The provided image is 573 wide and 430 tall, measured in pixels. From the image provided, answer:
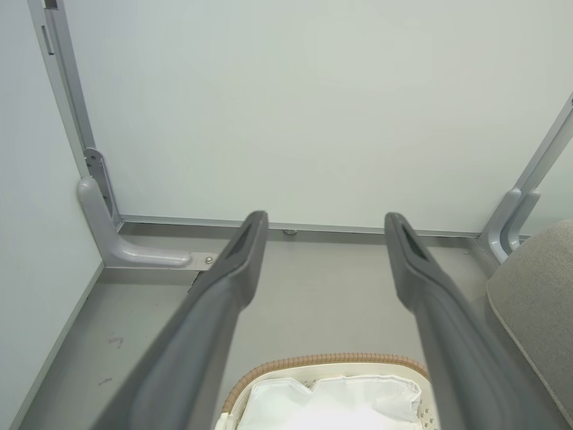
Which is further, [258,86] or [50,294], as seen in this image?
[258,86]

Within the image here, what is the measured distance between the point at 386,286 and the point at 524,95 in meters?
0.53

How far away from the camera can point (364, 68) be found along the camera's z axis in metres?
0.51

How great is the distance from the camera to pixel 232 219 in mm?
711

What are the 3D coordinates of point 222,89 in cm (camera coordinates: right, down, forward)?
(-11.3, -22.4, 52.4)

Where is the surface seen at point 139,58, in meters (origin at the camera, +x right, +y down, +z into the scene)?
(-0.240, -0.257, 0.486)

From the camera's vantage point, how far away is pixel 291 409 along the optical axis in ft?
1.36

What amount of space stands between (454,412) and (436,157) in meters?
0.68

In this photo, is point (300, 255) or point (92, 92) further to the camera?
point (300, 255)

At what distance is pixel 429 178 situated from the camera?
0.66m

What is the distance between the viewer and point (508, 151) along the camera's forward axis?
626mm

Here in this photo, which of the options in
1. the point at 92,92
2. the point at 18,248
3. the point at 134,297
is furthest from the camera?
the point at 134,297

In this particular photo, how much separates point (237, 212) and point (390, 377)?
0.46 metres

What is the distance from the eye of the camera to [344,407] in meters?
0.43

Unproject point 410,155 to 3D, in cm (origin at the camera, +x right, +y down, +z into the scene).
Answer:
(27.9, -13.4, 62.4)

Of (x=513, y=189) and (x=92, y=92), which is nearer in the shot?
(x=92, y=92)

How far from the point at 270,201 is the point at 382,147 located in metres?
0.28

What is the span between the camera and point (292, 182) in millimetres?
653

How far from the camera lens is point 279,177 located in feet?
2.11

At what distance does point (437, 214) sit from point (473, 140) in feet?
0.70

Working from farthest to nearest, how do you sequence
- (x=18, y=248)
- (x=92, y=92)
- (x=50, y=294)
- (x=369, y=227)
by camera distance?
1. (x=369, y=227)
2. (x=92, y=92)
3. (x=50, y=294)
4. (x=18, y=248)

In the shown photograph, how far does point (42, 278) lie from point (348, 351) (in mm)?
513

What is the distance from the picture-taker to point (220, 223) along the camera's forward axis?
718 millimetres
